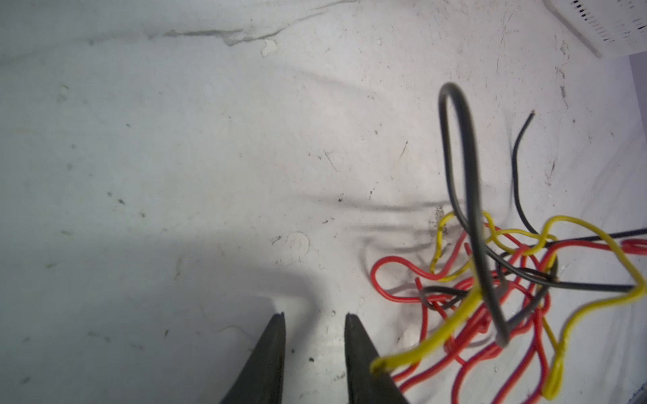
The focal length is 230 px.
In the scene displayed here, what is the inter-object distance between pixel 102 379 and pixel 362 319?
10.2cm

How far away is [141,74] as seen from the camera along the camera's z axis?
89 mm

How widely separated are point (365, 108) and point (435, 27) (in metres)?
0.106

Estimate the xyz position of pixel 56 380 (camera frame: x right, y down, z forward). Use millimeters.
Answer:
(-79, 52, 69)

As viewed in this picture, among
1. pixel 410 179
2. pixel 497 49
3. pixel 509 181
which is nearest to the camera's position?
pixel 410 179

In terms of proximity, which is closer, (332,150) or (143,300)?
(143,300)

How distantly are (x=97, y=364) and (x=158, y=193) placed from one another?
0.179 ft

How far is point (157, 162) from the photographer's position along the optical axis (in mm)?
87

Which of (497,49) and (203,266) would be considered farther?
(497,49)

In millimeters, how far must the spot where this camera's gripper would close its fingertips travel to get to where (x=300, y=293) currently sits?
16

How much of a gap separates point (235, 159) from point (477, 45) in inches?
9.07

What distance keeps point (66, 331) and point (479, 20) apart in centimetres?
32.3

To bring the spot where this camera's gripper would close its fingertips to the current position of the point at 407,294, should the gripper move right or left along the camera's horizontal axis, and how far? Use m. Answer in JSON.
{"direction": "right", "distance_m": 0.053}

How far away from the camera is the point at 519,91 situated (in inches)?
8.75

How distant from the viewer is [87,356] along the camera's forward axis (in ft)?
0.238

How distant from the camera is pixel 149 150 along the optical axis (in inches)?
3.41

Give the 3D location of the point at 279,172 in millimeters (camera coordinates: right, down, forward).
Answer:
(-18, -12, 108)

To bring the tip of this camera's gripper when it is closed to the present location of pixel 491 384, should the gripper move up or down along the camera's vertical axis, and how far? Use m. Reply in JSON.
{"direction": "down", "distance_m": 0.066}

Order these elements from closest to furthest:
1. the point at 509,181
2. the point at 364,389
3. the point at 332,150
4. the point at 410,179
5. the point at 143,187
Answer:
the point at 364,389 < the point at 143,187 < the point at 332,150 < the point at 410,179 < the point at 509,181

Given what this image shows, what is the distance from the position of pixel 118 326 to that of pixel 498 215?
0.236 meters

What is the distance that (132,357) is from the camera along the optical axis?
77mm

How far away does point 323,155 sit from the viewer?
0.119m

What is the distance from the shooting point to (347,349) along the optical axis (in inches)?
3.67

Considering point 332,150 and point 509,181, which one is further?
point 509,181

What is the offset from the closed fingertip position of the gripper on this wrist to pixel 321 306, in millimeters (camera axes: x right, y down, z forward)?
(2, -3, 14)

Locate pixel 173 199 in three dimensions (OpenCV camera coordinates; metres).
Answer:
(-0.056, 0.000, 0.088)

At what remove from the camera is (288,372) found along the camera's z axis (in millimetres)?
98
